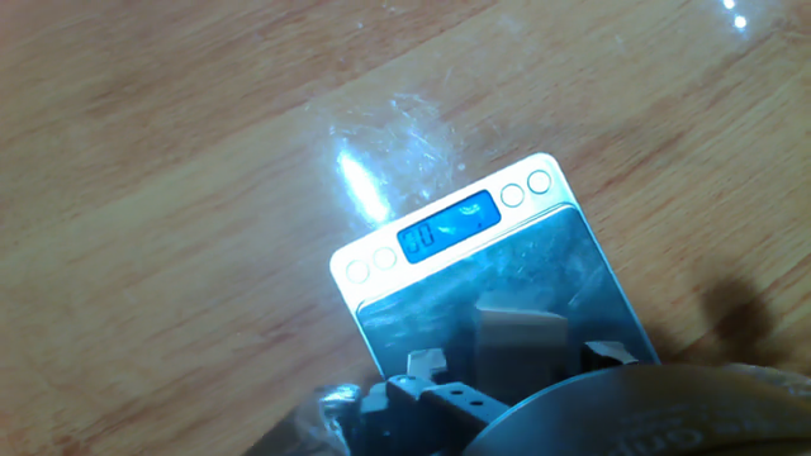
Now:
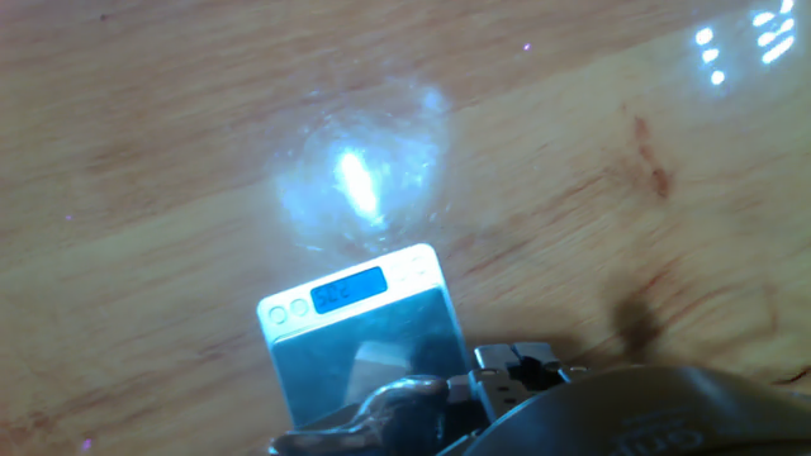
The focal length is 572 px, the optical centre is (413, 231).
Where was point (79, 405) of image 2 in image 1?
[114, 423]
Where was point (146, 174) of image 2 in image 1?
[161, 110]
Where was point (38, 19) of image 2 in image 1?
out of view
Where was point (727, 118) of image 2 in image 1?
out of view
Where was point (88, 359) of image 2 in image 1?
[118, 360]
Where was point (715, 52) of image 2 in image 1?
out of view
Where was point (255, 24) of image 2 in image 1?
out of view
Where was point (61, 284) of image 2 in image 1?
[71, 267]
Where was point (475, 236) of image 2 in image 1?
[608, 135]
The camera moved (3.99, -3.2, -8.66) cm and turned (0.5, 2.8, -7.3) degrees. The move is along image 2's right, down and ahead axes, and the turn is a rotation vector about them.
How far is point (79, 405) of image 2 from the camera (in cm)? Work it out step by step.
Same point in image 1: (114, 423)
Lens distortion: small
Without the rotation = (114, 423) rotated by (-0.5, -2.8, 7.3) degrees = (53, 391)
Parallax in x = 53 - 79 = -26 px
Pixels from centre = 53 - 413 = -360 px
Depth = (focal length * move right - pixels from centre * move ahead) / parallax = (572 * 3.99 - (-360) * (-8.66)) / (-26) = (2282.28 - 3117.6) / (-26) = -835.32 / (-26) = 32.1 cm
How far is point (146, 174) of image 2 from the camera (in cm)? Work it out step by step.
Same point in image 1: (161, 110)
Lens distortion: small
Without the rotation = (161, 110) rotated by (-0.5, -2.8, 7.3) degrees = (145, 79)
Parallax in y = 79 - 174 = -95 px
Pixels from centre = 79 - 231 = -152 px
Depth = (focal length * move down - pixels from centre * move ahead) / parallax = (572 * (-3.2) - (-152) * (-8.66)) / (-95) = (-1830.4 - 1316.32) / (-95) = -3146.72 / (-95) = 33.1 cm
